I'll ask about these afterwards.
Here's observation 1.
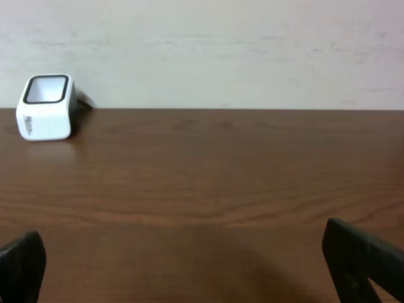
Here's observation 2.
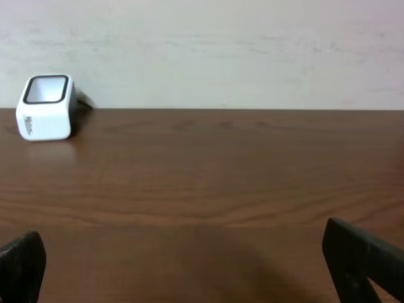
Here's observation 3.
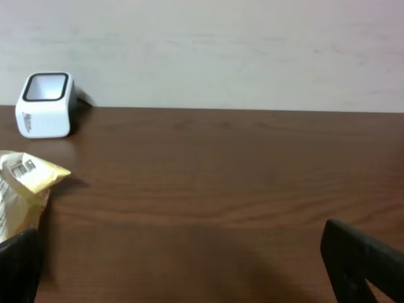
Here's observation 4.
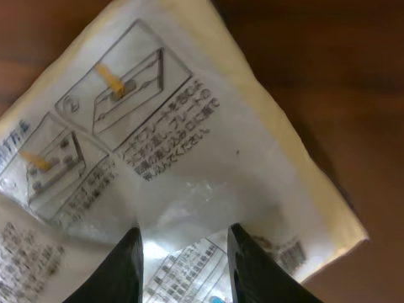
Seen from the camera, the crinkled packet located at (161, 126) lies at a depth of 9.7cm.
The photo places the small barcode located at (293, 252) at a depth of 11.3cm.
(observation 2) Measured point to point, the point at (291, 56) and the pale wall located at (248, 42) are 9.2cm apart.
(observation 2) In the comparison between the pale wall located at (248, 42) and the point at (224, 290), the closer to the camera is the point at (224, 290).
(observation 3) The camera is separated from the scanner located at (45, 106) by 43.1cm.
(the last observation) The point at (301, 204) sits 11.1cm from the camera.
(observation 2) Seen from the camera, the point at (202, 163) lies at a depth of 42.5cm.
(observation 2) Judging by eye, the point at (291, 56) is 55.0cm from the camera.
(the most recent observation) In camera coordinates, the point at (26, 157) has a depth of 9.3cm.
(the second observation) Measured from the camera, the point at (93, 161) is 41.3cm away.
